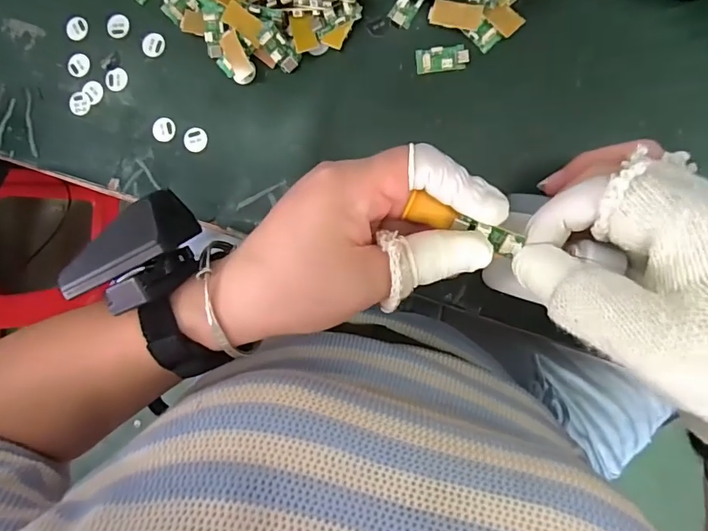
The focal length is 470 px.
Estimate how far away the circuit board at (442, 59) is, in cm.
30.4
